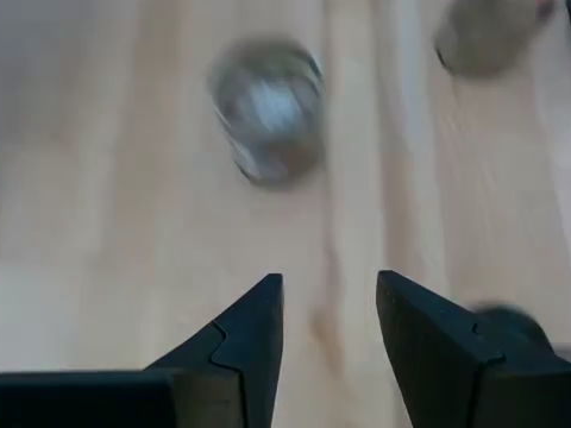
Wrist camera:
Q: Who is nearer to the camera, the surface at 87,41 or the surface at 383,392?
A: the surface at 383,392
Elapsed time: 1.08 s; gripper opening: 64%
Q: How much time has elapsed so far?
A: The elapsed time is 1.08 s.
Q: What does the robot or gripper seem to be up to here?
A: It seems to be moving over a tabletop with cup-like objects, perhaps to pick one up, though the exact task isn't clear.
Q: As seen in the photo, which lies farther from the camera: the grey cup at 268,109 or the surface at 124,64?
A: the surface at 124,64
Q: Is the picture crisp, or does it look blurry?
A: The background objects and surface look blurry, while the gripper fingers are fairly sharp.
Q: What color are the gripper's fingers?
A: The gripper's fingers are black.
